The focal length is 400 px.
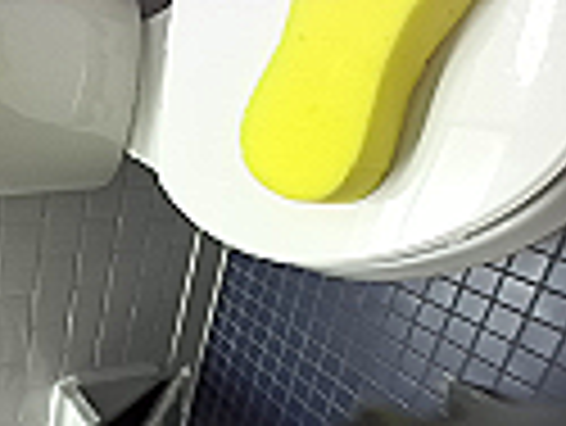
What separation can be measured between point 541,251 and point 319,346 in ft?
1.591

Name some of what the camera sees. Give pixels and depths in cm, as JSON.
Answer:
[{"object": "floor", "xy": [423, 342], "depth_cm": 76.0}]

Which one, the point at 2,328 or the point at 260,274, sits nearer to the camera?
the point at 2,328

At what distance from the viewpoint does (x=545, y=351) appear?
638mm

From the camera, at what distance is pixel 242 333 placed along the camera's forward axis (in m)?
1.079

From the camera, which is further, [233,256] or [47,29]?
[233,256]

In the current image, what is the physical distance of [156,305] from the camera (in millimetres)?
1015

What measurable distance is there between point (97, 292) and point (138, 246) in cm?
13.7

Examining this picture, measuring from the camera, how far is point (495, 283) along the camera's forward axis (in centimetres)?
68.2

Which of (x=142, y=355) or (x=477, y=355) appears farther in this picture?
(x=142, y=355)

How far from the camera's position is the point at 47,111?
1.505ft

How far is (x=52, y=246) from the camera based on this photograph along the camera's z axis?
0.759m

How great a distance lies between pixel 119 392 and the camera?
960mm

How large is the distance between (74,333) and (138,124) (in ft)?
1.866

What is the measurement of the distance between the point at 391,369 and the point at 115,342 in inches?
25.54

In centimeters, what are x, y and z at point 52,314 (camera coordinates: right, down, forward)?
(-49.5, 21.9, 80.3)

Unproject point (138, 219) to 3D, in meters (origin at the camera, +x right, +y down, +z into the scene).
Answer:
(-0.339, 0.016, 0.897)

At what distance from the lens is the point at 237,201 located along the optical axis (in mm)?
434
